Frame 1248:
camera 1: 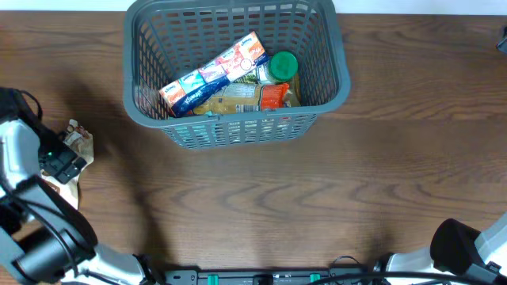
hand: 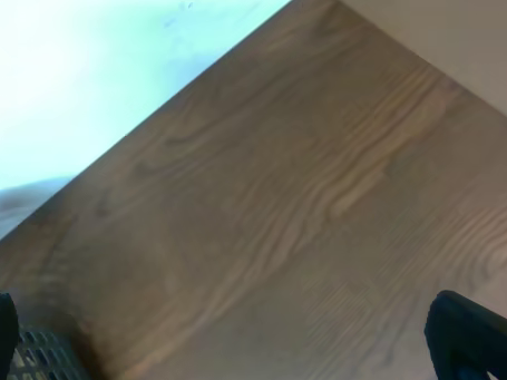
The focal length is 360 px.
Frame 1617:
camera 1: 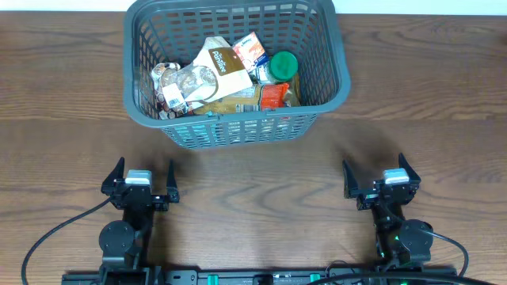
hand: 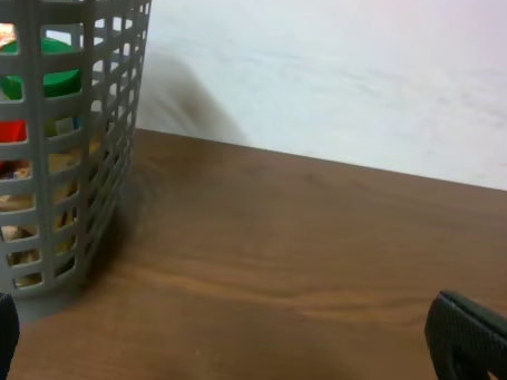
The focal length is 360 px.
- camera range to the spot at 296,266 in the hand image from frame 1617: 38.4 centimetres
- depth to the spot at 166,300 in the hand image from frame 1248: 53.6 centimetres
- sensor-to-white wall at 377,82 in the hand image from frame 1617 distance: 57.6 centimetres
